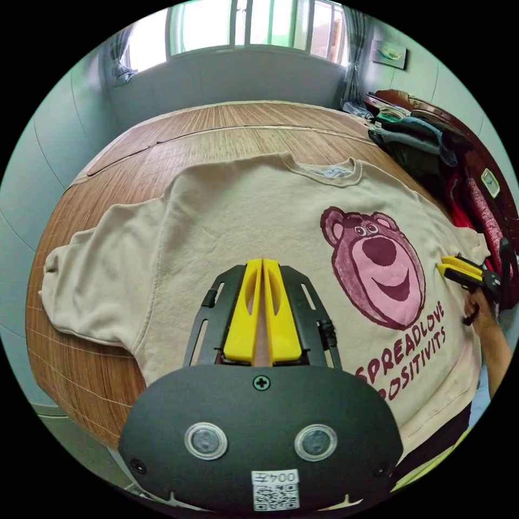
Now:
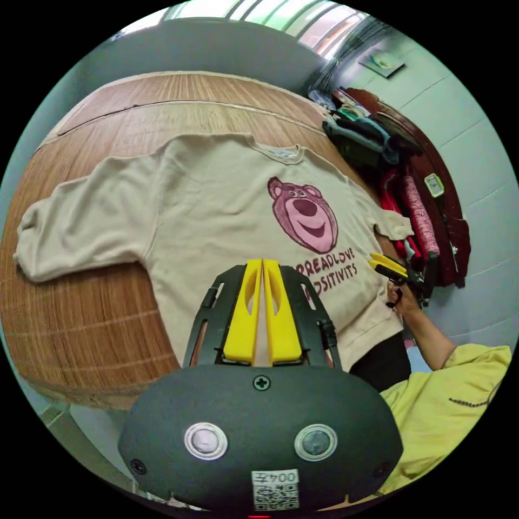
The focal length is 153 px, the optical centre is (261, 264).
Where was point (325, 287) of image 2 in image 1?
[405, 382]
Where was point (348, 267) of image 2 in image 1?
[437, 336]
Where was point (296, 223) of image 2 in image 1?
[370, 282]
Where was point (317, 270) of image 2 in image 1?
[399, 360]
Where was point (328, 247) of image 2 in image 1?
[416, 313]
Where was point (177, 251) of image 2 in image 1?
[176, 346]
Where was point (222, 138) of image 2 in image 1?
[249, 163]
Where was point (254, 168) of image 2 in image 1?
[298, 199]
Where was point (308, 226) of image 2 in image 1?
[387, 284]
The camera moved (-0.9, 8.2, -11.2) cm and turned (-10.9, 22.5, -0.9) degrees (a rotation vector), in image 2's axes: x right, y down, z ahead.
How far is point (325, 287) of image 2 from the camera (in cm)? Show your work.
In image 1: (405, 382)
Lens distortion: too large to triangulate
Estimated depth ≈ 31.9 cm
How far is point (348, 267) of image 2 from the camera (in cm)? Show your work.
In image 1: (437, 336)
Lens distortion: too large to triangulate
Estimated depth ≈ 37.4 cm
